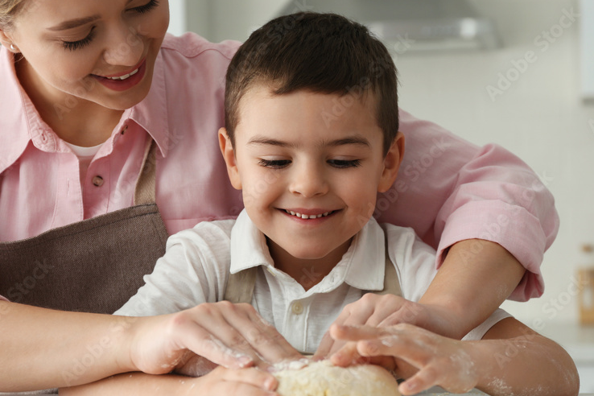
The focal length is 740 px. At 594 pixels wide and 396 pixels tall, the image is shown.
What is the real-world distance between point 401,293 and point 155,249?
38cm

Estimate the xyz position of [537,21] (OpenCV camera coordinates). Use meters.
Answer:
(0.93, -0.69, 2.87)

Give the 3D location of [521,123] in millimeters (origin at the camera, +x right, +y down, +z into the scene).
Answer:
(879, -291, 2889)

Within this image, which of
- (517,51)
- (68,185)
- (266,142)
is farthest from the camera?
(517,51)

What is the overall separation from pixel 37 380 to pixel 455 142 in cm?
71

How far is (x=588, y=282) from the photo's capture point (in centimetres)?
281

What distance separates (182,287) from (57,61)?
0.35 meters

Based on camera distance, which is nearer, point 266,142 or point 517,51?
point 266,142

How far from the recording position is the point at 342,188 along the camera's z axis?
971mm

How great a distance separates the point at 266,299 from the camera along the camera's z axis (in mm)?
1105

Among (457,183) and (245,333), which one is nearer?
(245,333)

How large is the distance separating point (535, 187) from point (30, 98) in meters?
0.79

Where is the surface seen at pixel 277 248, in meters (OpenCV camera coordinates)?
(-0.03, 0.08, 1.11)

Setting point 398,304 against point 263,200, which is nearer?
point 398,304

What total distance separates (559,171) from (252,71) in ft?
6.93

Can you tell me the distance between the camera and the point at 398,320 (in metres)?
0.82

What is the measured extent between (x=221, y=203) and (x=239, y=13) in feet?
6.67

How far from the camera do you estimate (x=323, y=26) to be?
3.55 feet

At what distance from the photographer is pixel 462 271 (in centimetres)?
95

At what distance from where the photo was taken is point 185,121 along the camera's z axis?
1216 millimetres

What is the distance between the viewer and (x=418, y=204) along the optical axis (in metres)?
1.17

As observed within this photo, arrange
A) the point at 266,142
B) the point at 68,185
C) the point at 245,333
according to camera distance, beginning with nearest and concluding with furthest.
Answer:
1. the point at 245,333
2. the point at 266,142
3. the point at 68,185

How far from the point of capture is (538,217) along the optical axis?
42.0 inches
